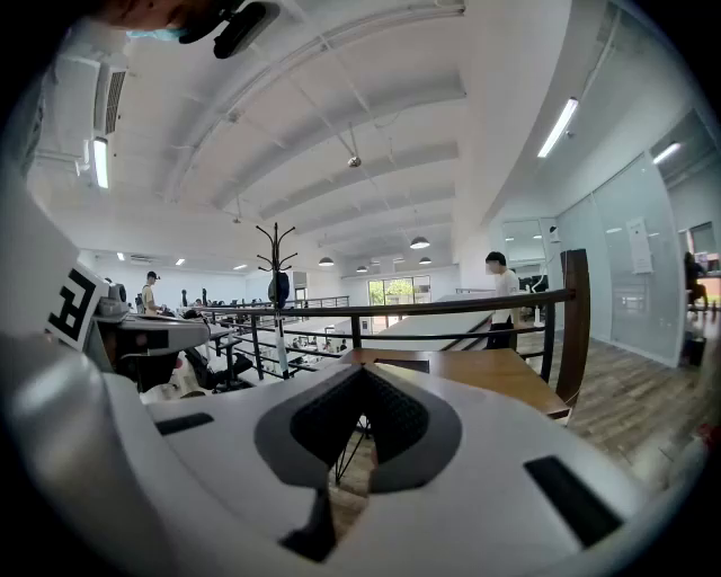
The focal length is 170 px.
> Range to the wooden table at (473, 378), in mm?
605 millimeters
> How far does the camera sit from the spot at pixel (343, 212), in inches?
214.5 inches
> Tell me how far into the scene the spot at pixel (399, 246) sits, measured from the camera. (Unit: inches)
251.2 inches
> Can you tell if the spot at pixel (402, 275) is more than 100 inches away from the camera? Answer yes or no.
Yes
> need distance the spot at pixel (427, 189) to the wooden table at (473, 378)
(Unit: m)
4.990 meters
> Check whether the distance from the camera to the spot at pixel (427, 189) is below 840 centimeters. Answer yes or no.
Yes
